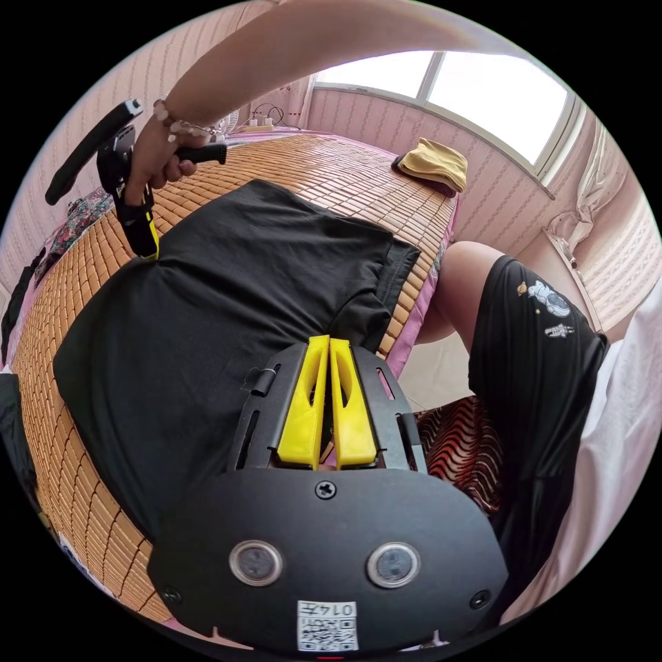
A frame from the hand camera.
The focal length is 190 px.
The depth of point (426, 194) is 488 millimeters.
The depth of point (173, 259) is 209 millimeters.
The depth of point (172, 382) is 149 millimeters.
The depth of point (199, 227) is 249 millimeters.
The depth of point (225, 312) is 191 millimeters.
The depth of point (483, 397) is 257 millimeters.
